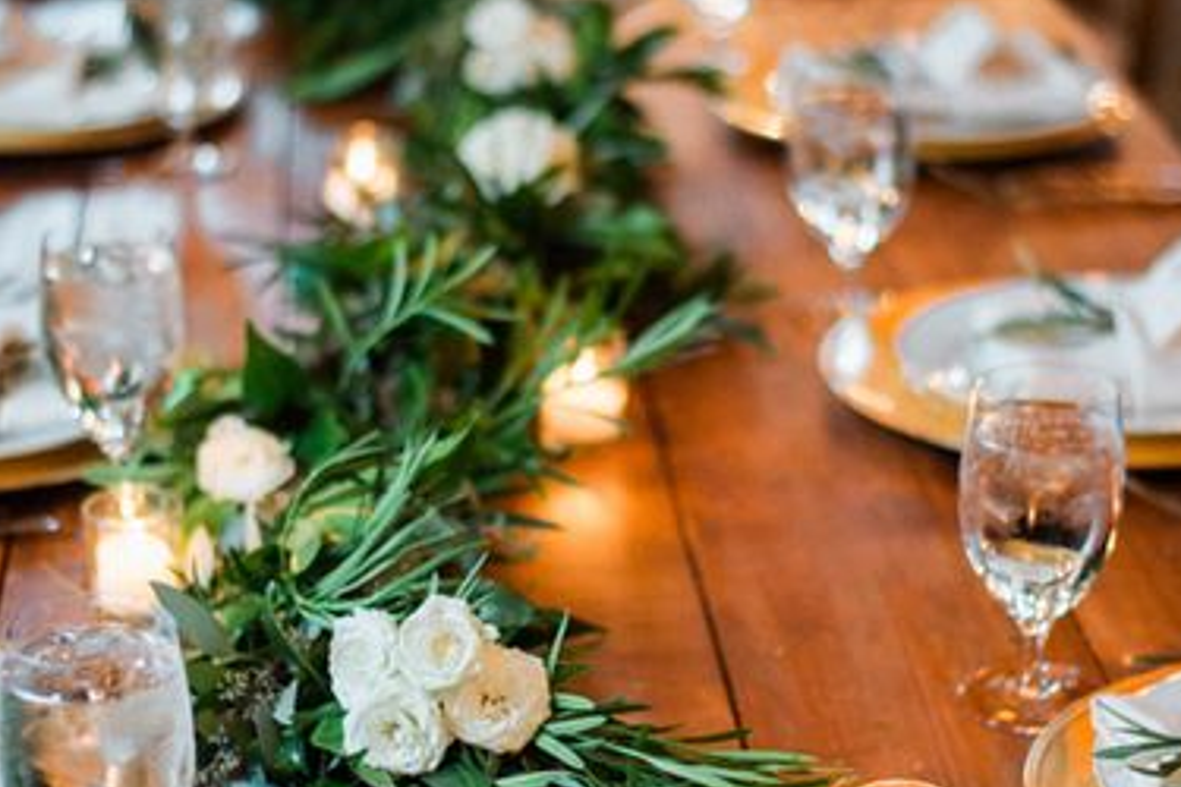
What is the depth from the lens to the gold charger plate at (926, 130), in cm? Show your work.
Edge pixels: (724, 120), (1128, 122)
True size parallel to the image plane ≈ 34.9 cm
Apparent size = √((1128 − 724)² + (122 − 120)²) = 404 px
Focal length ≈ 2810 px
Depth = focal length × true size ÷ apparent size = 2810 × 34.9 ÷ 404 = 242.7 cm
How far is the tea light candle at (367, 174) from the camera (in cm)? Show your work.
Edge pixels: (363, 120), (362, 227)
True size parallel to the image plane ≈ 8.5 cm
Apparent size = √((363 − 362)² + (227 − 120)²) = 107 px
Depth = focal length × true size ÷ apparent size = 2810 × 8.5 ÷ 107 = 223.2 cm
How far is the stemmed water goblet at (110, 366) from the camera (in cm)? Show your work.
Edge pixels: (108, 240), (120, 465)
True size parallel to the image plane ≈ 13.1 cm
Apparent size = √((120 − 108)² + (465 − 240)²) = 225 px
Depth = focal length × true size ÷ apparent size = 2810 × 13.1 ÷ 225 = 163.6 cm
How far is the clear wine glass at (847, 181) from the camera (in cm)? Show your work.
Edge pixels: (838, 76), (861, 312)
True size parallel to the image plane ≈ 16.7 cm
Apparent size = √((861 − 838)² + (312 − 76)²) = 237 px
Depth = focal length × true size ÷ apparent size = 2810 × 16.7 ÷ 237 = 198.0 cm
